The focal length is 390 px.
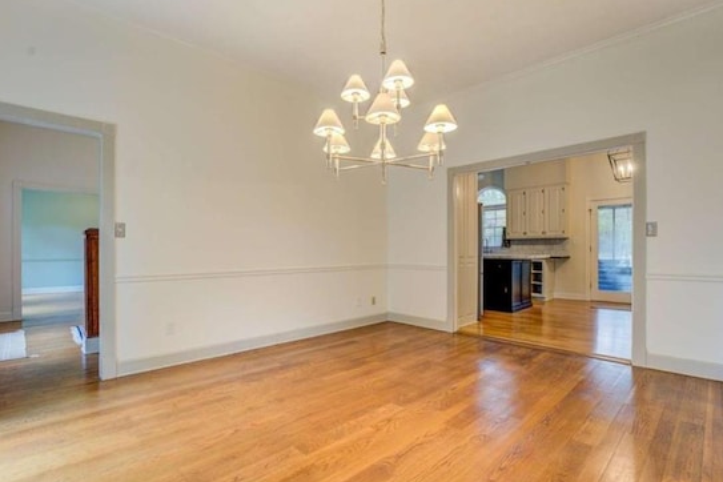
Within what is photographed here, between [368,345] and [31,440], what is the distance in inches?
120

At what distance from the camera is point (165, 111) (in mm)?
3681

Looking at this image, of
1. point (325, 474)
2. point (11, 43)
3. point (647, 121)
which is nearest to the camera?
point (325, 474)

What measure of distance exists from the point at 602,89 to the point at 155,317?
4.98m

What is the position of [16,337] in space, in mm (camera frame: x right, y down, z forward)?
(-4367, 1220, 4790)

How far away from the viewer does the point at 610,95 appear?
3.94m

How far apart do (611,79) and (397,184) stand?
2879 millimetres

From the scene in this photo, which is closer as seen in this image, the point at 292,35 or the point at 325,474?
the point at 325,474

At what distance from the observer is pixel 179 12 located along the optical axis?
327 centimetres

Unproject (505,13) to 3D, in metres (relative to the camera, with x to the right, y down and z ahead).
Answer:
(1.24, -1.97, 3.36)

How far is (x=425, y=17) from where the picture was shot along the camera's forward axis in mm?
3387

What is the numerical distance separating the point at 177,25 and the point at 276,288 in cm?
285

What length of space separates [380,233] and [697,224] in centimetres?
359

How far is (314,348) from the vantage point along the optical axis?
14.5 feet

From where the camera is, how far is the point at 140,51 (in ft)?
11.6

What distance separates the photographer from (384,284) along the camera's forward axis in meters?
5.97

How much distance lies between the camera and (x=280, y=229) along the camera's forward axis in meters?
4.64

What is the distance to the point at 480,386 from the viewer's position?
3.25m

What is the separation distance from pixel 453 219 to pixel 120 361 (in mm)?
4092

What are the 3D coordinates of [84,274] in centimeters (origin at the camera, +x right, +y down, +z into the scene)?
(-304, 37, 416)

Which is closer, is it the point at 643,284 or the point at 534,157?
the point at 643,284

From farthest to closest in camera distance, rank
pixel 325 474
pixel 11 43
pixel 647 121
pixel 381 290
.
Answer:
pixel 381 290 → pixel 647 121 → pixel 11 43 → pixel 325 474

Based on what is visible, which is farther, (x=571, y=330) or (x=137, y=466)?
(x=571, y=330)
